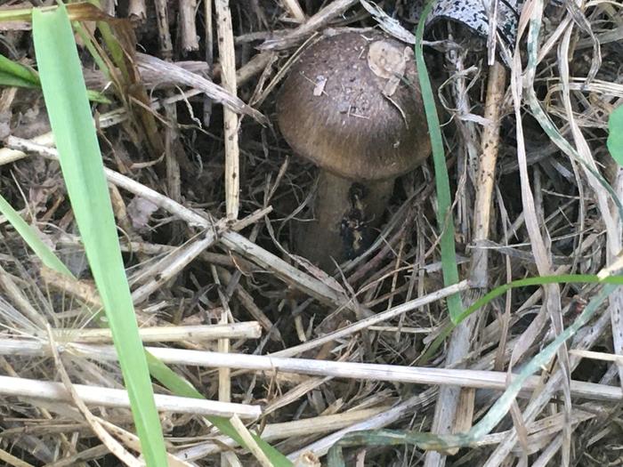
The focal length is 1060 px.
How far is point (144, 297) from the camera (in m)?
0.29
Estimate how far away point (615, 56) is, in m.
0.32
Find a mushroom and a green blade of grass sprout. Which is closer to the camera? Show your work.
Mushroom: pixel (351, 134), depth ≈ 30.1 cm
Green blade of grass sprout: pixel (152, 361), depth ≈ 25.5 cm
Compare the depths: 25.5 < 30.1
Answer: green blade of grass sprout
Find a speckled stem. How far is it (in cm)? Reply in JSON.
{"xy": [340, 215], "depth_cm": 34.6}
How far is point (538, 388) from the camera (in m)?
0.27
